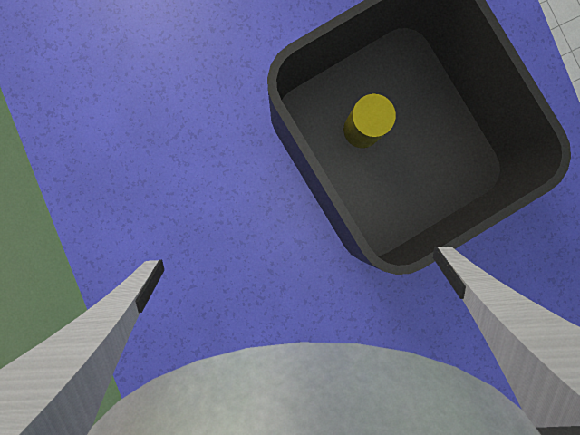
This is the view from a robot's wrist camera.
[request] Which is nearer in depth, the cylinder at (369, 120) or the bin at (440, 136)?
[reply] The cylinder is nearer.
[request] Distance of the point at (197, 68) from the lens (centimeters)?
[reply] The depth is 28.0cm.
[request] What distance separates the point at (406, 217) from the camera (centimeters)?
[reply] It's 27.8cm away.
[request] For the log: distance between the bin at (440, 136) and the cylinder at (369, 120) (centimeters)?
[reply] I'd say 7.2cm.
